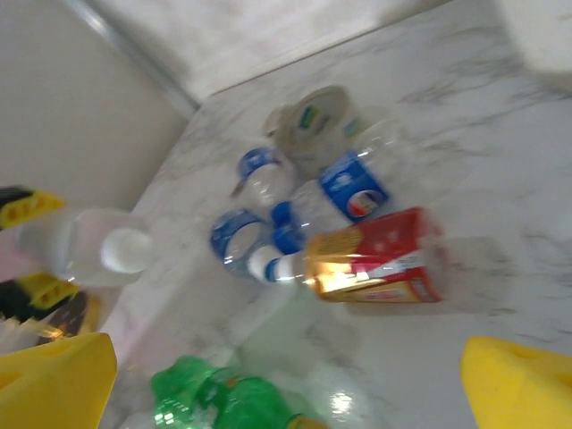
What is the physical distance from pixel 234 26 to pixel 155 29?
8.00 inches

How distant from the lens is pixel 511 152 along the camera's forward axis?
0.276 metres

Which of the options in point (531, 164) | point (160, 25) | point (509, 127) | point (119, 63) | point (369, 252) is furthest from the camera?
point (119, 63)

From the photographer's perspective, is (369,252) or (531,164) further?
(531,164)

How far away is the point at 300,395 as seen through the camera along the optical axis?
0.273 m

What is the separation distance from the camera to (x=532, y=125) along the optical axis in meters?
0.278

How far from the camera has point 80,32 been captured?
723mm

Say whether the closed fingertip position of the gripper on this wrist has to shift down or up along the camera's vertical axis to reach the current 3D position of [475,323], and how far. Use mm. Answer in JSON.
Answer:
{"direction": "down", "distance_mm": 32}

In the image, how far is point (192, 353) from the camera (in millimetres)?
376

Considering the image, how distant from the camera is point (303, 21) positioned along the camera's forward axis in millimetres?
565

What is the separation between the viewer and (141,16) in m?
0.701

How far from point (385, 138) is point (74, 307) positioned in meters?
0.561

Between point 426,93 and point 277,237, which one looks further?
point 426,93

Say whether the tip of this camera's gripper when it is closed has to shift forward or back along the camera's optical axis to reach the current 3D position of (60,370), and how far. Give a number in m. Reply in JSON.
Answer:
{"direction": "back", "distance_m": 0.020}

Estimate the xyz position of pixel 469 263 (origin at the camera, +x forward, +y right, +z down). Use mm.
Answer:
(249, 131, 33)

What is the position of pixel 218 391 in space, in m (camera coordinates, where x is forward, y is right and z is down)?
(0.249, -0.048, 0.124)

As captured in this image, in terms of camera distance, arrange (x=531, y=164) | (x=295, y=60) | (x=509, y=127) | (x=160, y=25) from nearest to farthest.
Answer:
(x=531, y=164) → (x=509, y=127) → (x=295, y=60) → (x=160, y=25)

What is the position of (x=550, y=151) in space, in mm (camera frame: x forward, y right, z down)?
(257, 195, -49)

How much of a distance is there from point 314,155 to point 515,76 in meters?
0.198

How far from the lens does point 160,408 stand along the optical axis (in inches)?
11.00

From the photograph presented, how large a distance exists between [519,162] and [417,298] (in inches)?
5.39

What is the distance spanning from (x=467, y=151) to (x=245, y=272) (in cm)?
22.8

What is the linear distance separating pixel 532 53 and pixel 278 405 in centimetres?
32.9

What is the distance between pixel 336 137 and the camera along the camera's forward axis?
366mm

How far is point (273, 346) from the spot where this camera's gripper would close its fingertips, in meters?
0.236

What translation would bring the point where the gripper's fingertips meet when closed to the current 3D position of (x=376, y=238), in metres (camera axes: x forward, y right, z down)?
(0.142, 0.060, -0.022)

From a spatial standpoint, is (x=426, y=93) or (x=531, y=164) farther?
(x=426, y=93)
